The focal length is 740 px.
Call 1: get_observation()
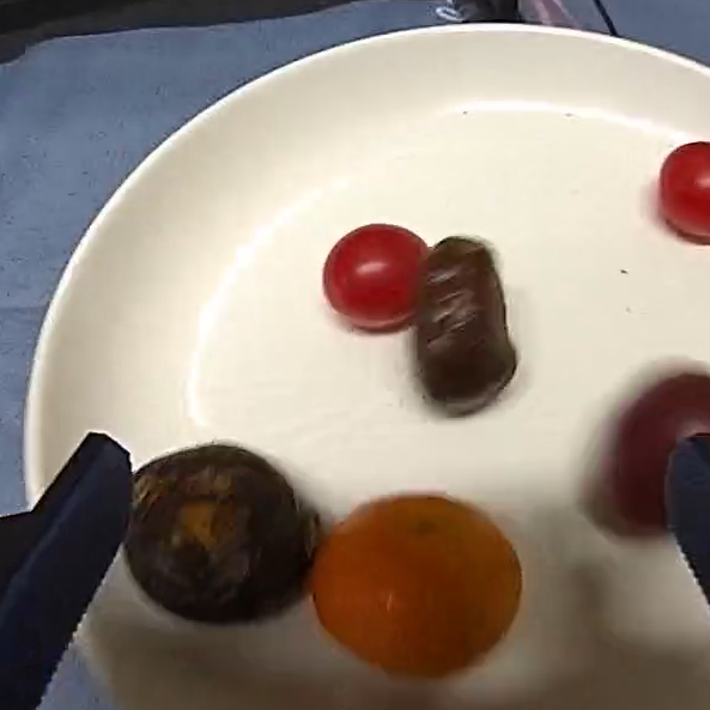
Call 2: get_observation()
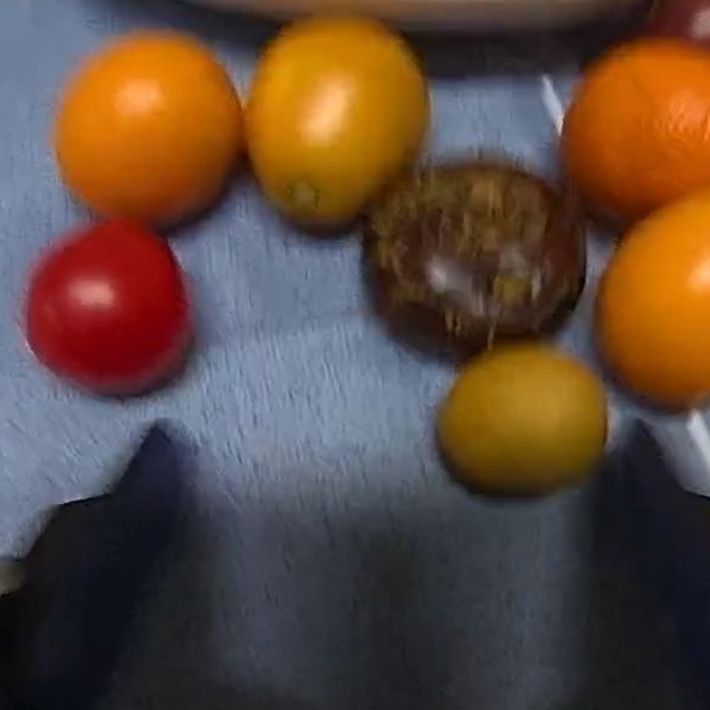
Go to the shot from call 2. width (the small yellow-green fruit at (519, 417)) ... 29 millimeters
